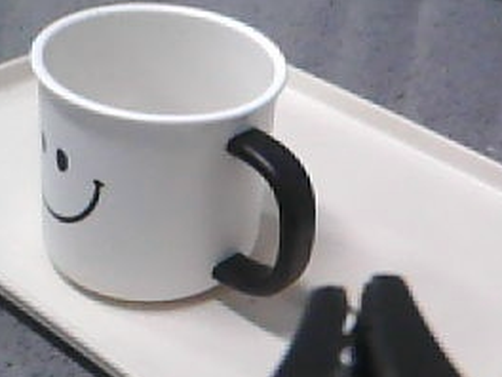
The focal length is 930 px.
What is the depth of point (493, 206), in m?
0.450
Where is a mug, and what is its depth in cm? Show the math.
Position in the image: (156, 94)
Opposite edges: (163, 5), (184, 295)
Size in pixels = √((184 - 163)² + (295 - 5)²) = 291 px
True size ≈ 11.8 cm
Distance from the camera = focal length × true size / size in pixels = 930 × 11.8 / 291 = 37.7 cm
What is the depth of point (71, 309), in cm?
35.2
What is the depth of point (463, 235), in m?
0.427
